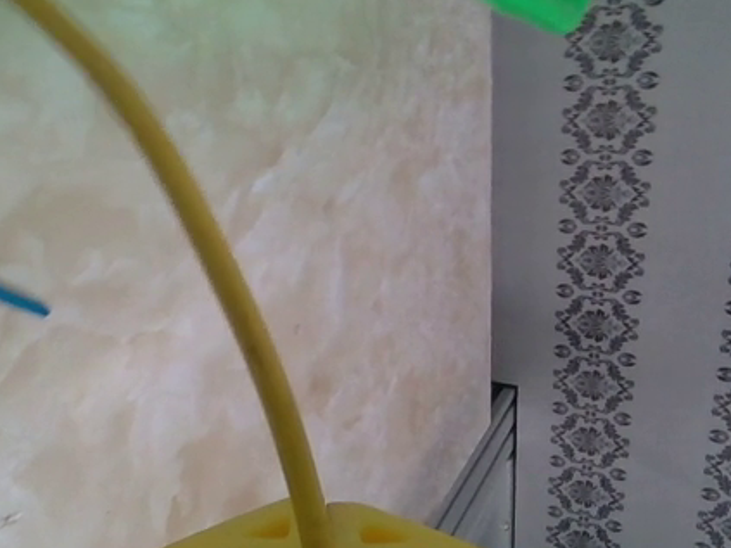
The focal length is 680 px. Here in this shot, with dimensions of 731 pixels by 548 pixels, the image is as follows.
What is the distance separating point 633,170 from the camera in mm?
562

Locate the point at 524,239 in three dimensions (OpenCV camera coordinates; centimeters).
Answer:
(14.1, -3.1, 61.9)

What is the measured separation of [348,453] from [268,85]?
0.635 feet

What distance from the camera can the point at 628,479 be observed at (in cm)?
64.7

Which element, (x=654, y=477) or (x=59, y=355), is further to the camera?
(x=654, y=477)

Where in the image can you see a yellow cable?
[187,194]

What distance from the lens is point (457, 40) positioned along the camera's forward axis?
440 mm

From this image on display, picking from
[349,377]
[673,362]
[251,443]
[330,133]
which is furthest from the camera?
[673,362]

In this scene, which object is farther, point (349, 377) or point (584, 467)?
point (584, 467)

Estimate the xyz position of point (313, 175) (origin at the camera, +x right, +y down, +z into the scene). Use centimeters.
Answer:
(-2.3, -4.3, 29.9)

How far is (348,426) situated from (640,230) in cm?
34.2

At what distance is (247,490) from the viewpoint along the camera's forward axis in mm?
276

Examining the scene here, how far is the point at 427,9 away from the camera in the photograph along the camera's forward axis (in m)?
0.392

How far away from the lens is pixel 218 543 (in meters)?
0.076

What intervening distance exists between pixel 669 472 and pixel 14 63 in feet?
2.075

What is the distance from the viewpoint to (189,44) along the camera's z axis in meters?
0.221

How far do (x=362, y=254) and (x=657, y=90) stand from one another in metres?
0.321

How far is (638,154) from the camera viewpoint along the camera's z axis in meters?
0.556
